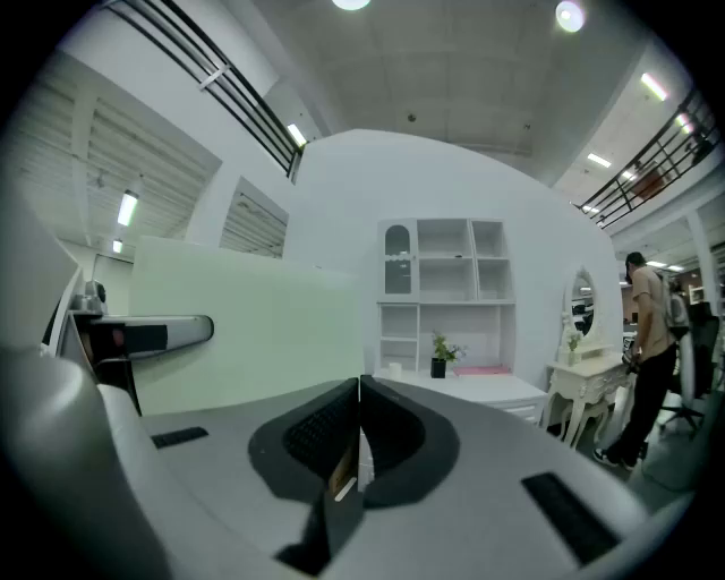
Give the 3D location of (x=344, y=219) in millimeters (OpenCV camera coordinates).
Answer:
(-175, -719, 1610)

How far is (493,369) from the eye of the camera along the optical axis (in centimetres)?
101.2

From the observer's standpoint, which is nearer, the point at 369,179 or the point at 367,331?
the point at 367,331

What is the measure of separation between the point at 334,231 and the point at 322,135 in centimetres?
260.2

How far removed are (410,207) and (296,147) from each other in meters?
1.962

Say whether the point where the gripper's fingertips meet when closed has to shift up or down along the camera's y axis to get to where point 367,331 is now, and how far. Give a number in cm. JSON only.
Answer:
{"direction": "down", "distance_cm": 27.6}

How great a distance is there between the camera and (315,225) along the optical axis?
1.692 metres

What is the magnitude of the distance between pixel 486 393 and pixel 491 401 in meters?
0.092

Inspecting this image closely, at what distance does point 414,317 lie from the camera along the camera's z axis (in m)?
1.321

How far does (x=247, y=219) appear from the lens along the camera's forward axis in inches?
81.48

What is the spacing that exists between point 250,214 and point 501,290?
9.571ft

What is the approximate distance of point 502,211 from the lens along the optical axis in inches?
49.01

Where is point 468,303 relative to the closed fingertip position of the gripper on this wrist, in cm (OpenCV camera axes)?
(70.7, 2.0, 92.5)

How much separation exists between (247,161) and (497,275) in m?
2.339

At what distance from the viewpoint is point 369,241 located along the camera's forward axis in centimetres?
150.9

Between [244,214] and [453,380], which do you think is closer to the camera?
[453,380]

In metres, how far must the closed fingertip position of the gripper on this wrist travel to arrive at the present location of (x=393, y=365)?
1.029

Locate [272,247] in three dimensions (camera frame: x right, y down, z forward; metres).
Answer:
(-1.707, -0.843, 2.976)

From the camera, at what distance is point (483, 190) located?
1.312 m

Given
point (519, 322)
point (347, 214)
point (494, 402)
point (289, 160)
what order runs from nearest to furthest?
point (494, 402) → point (519, 322) → point (347, 214) → point (289, 160)

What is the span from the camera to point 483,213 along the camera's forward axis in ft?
4.233

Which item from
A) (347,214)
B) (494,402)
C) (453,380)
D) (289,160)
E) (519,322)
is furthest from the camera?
(289,160)

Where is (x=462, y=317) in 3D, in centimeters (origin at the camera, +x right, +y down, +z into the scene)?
(78.9, 20.3, 123.5)

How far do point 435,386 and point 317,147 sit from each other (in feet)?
9.590

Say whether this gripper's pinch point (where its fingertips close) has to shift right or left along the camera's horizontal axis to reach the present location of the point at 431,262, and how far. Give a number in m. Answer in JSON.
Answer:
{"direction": "right", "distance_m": 0.511}

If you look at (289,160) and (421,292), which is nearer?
(421,292)

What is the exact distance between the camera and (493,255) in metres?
1.199
